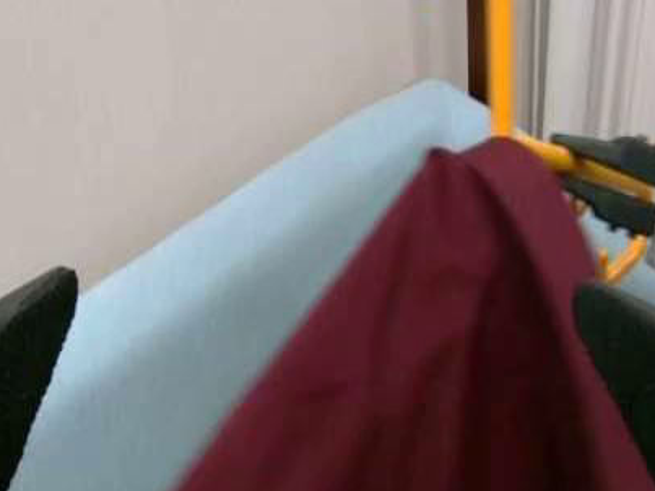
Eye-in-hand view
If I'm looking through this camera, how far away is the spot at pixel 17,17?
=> 19 inches
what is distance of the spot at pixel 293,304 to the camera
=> 25 inches
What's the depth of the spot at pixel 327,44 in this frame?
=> 30 inches
